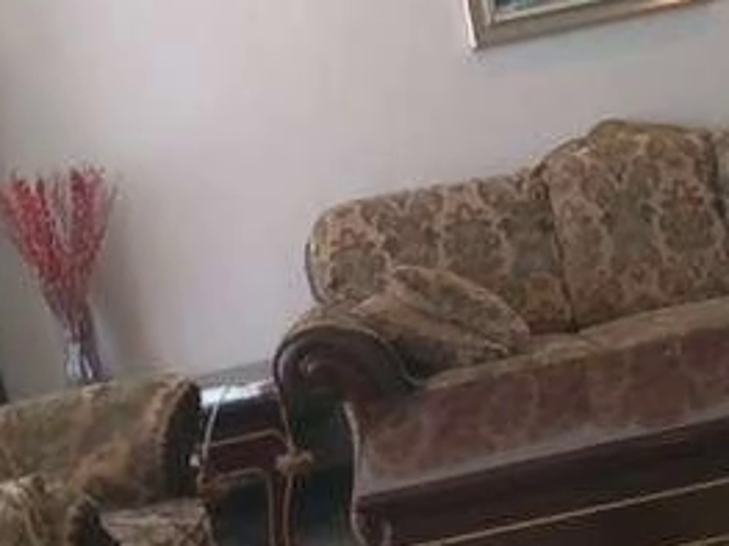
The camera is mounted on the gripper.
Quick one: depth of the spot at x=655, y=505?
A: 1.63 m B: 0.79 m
A
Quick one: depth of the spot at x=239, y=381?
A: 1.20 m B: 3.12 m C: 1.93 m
B
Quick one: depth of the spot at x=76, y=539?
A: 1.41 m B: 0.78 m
A
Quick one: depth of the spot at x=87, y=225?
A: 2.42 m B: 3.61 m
B
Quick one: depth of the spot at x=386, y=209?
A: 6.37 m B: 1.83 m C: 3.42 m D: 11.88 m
C
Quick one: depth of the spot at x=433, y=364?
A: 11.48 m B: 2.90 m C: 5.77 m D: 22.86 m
B
